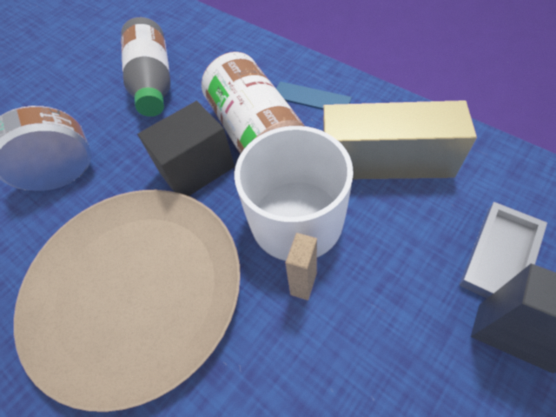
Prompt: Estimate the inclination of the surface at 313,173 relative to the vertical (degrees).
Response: 2

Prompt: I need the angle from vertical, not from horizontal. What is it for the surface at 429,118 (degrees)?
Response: 90

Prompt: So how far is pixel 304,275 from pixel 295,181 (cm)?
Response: 13.0

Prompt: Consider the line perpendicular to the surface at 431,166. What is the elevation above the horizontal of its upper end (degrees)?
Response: 0

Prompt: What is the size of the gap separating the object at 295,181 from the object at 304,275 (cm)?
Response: 0.6

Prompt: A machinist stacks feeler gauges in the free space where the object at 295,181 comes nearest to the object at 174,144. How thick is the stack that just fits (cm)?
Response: 4.5

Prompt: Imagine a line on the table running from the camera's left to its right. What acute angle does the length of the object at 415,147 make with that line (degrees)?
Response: 2

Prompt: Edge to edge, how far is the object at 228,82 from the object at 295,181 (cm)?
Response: 1.0

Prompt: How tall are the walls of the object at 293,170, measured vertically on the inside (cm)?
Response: 7.5

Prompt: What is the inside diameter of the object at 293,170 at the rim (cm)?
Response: 8.4

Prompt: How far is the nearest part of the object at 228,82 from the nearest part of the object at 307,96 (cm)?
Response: 1.7

